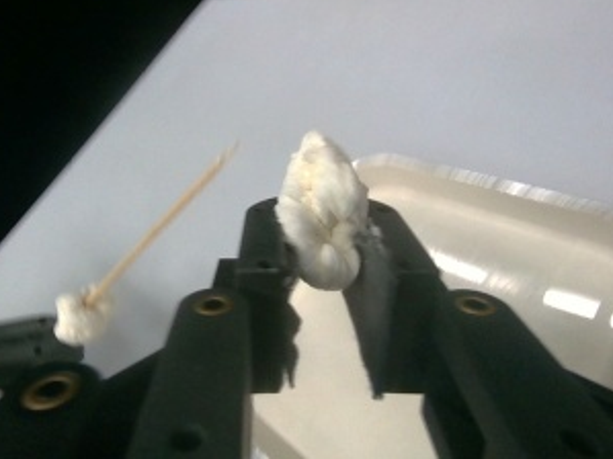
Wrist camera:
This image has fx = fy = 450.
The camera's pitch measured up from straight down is 40 degrees.
